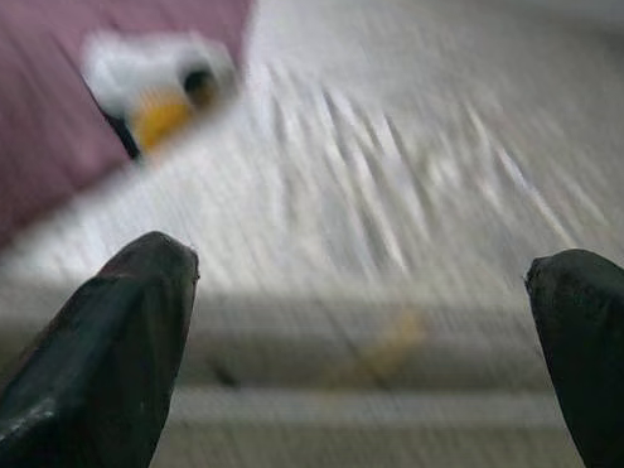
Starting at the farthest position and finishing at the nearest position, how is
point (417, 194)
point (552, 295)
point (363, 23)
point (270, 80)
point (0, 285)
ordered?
point (363, 23) → point (270, 80) → point (417, 194) → point (0, 285) → point (552, 295)

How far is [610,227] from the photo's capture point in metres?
0.54

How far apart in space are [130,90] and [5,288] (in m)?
0.19

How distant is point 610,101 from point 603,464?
1065 mm

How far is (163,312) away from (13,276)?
0.27m

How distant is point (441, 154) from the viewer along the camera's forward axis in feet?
1.95

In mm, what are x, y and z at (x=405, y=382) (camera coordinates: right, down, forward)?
(67, 106, 364)

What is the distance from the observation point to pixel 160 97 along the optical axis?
0.44 metres

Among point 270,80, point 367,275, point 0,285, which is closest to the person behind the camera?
point 0,285

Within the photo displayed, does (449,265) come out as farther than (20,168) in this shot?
Yes

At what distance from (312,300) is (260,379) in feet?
0.20

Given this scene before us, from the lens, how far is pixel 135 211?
0.38 metres

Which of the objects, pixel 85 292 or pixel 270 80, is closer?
pixel 85 292

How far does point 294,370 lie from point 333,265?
0.09 m

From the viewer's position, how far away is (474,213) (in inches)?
19.68

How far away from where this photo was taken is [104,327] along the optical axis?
0.07m

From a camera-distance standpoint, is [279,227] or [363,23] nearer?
[279,227]

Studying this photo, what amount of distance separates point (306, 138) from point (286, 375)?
0.28m

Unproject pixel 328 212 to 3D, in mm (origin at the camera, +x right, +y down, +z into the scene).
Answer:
(15, -18, 443)

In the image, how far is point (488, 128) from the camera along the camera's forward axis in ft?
2.27

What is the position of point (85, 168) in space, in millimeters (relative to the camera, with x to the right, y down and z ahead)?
(-161, -46, 368)

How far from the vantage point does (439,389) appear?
372mm

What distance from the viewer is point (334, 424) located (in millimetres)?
368
